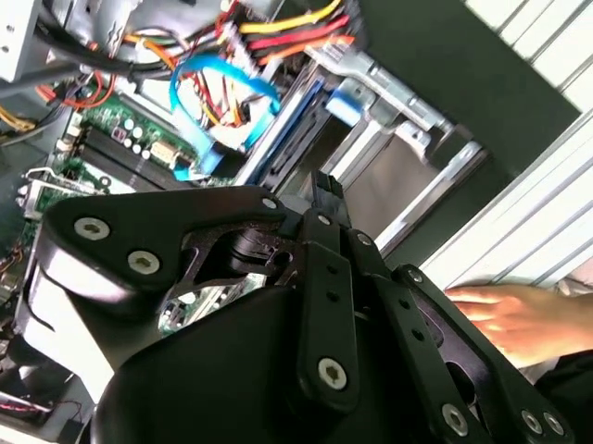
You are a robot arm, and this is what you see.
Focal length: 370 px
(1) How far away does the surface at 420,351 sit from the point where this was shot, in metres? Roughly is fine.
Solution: That's 0.08 metres.
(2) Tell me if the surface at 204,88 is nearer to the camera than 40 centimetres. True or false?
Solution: true
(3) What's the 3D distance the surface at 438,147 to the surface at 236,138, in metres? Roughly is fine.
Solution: I'd say 0.21 metres.
